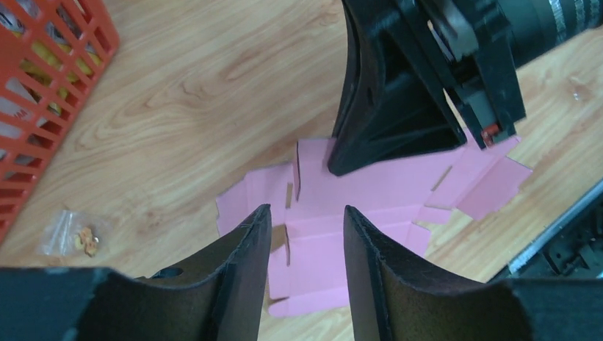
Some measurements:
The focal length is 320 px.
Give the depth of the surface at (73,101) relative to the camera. 28.5 centimeters
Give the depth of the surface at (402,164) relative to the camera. 21.8 centimeters
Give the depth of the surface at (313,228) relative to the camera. 26.0 centimeters
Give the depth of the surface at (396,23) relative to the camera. 9.7 centimeters
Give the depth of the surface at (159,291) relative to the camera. 4.2 centimeters
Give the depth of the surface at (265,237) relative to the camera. 12.2 centimeters
